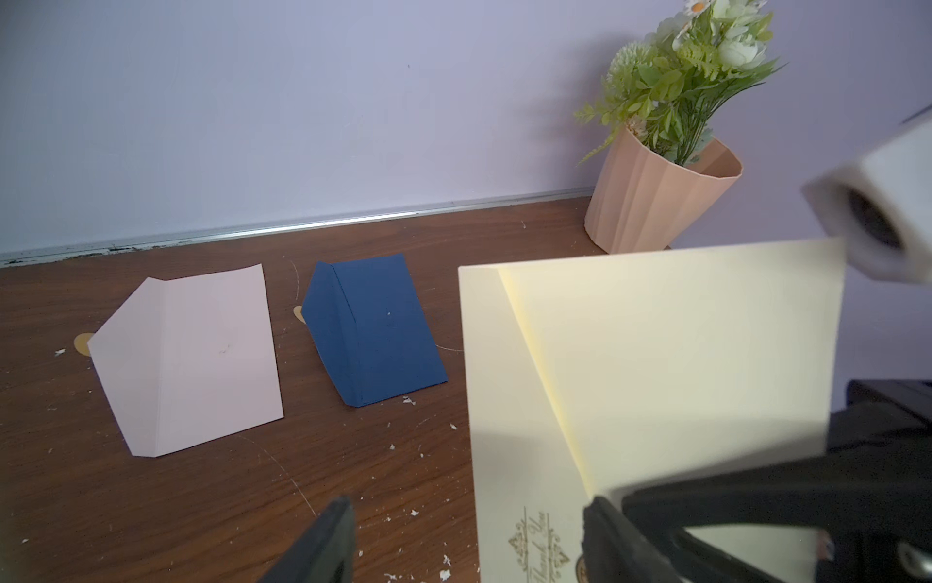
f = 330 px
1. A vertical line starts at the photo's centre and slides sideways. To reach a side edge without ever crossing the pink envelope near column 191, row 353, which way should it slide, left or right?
right
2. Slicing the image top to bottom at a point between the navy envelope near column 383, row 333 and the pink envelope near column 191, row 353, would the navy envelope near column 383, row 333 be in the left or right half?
right
